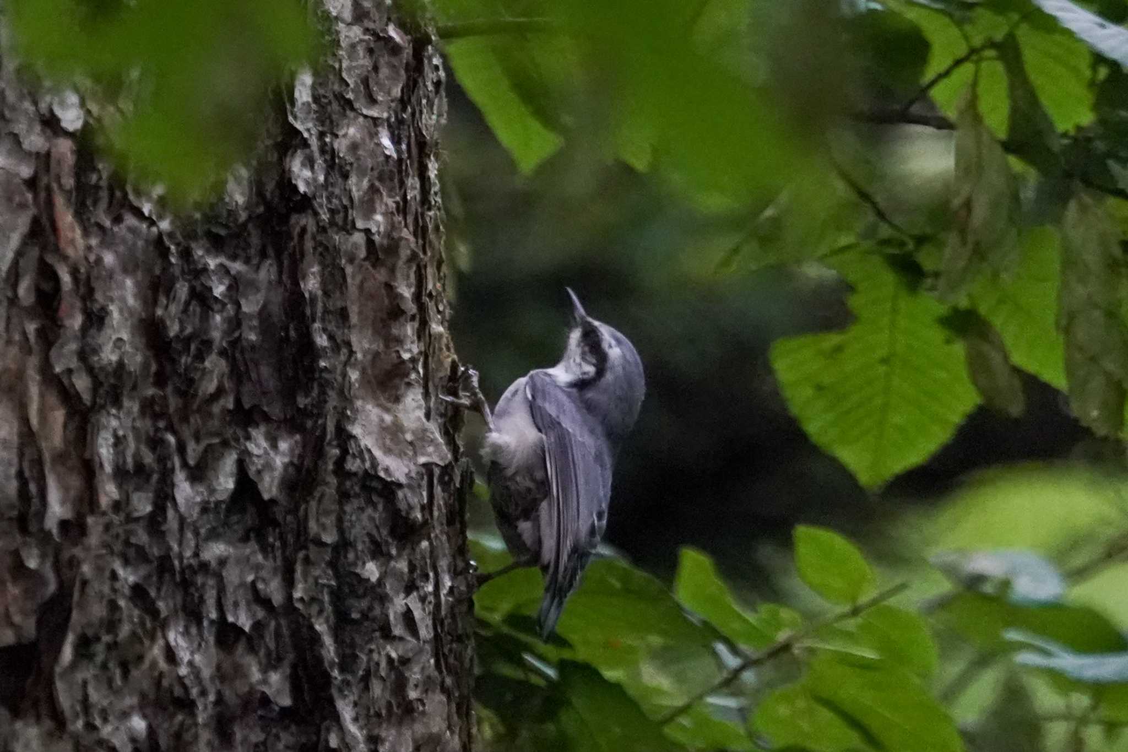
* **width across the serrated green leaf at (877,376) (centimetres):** 7
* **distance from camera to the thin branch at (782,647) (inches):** 25
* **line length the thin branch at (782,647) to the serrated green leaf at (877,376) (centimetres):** 11
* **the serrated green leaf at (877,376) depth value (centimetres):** 67
